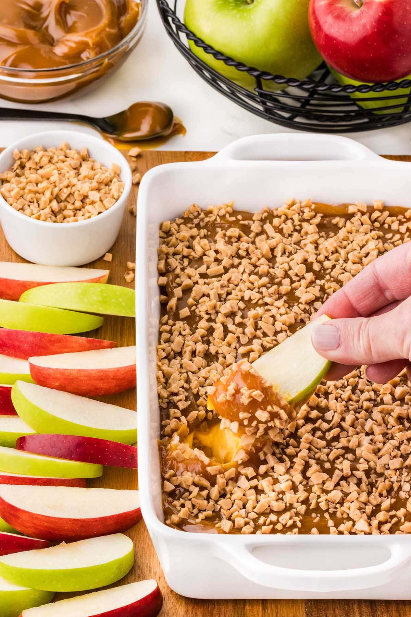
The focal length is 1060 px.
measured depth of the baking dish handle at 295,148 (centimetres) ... 69
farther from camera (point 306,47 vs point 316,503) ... point 306,47
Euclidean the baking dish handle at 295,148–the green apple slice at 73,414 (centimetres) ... 22
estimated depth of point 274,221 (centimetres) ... 68
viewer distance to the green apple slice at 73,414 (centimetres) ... 64
